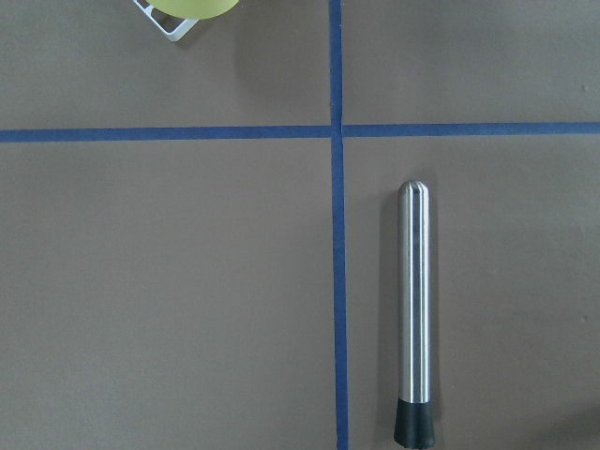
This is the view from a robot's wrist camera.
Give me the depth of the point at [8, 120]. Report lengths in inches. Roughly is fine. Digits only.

13

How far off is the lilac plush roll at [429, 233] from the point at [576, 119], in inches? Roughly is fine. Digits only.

Not in this picture

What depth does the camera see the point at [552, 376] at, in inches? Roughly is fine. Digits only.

14

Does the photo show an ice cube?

No

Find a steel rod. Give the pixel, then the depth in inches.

[414, 309], 13 inches

